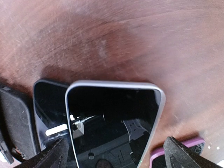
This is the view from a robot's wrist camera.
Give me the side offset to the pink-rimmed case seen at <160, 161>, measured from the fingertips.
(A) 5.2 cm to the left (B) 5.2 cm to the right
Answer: (B)
